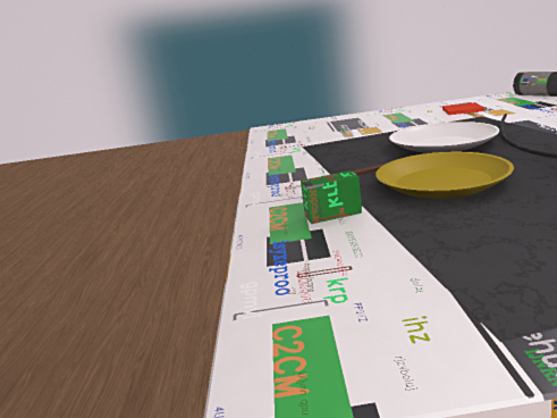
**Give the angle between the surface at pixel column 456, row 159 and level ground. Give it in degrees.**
38

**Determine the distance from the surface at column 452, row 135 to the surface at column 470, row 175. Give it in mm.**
204

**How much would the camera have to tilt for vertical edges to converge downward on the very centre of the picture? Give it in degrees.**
71

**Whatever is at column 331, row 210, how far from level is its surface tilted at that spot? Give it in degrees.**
90

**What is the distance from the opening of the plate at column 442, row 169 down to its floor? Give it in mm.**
14

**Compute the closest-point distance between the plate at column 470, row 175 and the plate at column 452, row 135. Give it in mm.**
26

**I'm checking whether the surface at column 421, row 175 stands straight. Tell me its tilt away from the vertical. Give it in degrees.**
89

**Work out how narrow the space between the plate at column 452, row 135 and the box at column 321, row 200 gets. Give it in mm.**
179

